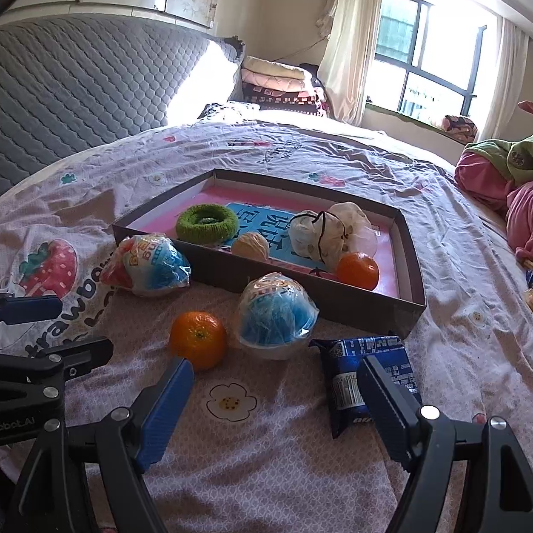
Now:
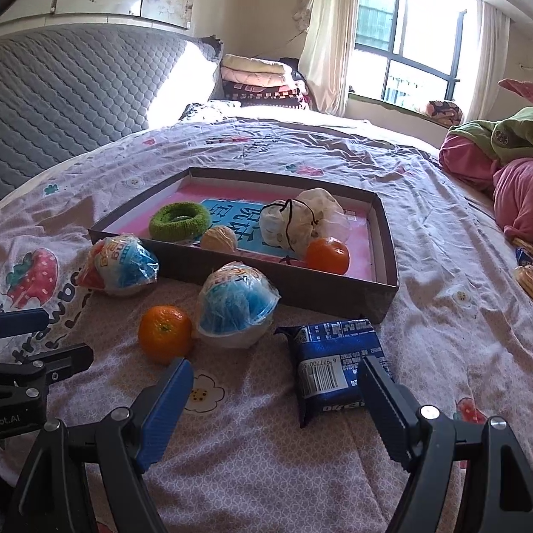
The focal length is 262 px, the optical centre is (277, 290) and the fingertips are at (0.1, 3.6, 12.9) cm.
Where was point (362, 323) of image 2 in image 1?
[393, 339]
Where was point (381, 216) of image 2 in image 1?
[405, 233]
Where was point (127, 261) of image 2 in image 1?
[160, 262]
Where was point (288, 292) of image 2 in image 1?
[321, 304]
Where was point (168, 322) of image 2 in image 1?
[204, 329]
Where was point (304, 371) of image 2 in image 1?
[339, 384]
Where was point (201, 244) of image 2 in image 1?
[232, 250]
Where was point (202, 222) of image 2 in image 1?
[232, 227]
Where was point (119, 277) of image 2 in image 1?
[150, 278]
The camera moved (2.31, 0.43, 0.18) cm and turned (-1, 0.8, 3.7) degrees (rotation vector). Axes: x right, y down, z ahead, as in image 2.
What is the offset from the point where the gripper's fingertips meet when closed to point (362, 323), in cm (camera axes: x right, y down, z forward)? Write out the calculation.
Same point in image 1: (393, 339)
Lens distortion: too large to triangulate
Estimated depth ≈ 16.1 cm
Right of the camera ≈ 5.5 cm
Down from the camera ≈ 2.1 cm
Offset = (right, down, depth) - fingertips = (5.5, 2.1, 16.1) - (0.1, 3.6, 12.9) = (5.4, -1.5, 3.2) cm
Between the fingers? no
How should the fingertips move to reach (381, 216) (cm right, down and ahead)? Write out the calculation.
Same point in image 1: (405, 233)
Lens distortion: too large to triangulate
Estimated depth ≈ 29.0 cm
Right of the camera ≈ 12.6 cm
Down from the camera ≈ -8.9 cm
Offset = (right, down, depth) - fingertips = (12.6, -8.9, 29.0) - (0.1, 3.6, 12.9) = (12.5, -12.5, 16.1) cm
Between the fingers? no
